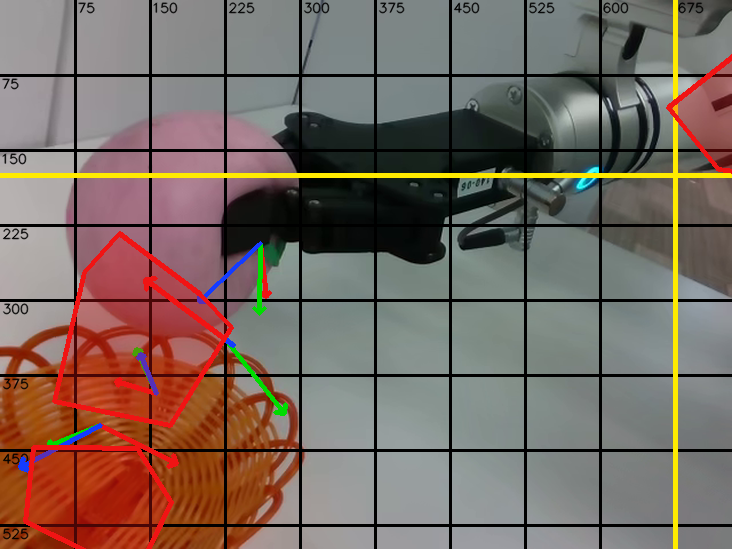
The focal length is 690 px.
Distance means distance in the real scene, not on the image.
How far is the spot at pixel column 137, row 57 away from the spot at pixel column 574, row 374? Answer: Around 0.419m, point to point.
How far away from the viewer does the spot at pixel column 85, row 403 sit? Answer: 0.278m.
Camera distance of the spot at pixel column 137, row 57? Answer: About 0.572m from the camera.
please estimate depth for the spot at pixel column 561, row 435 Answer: It's 0.407m away.
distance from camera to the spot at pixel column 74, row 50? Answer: Close to 0.510m.
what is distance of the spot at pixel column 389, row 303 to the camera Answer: 0.481m, roughly.
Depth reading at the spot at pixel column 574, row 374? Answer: Depth: 0.477m.
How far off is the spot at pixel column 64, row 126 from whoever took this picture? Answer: The spot at pixel column 64, row 126 sits about 0.535m away.
